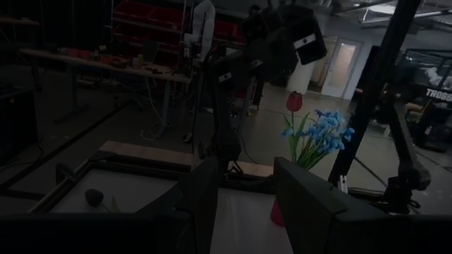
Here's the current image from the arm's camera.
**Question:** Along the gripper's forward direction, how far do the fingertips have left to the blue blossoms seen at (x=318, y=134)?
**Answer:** approximately 32.8cm

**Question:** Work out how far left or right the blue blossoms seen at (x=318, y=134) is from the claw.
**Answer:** right by 17.1cm

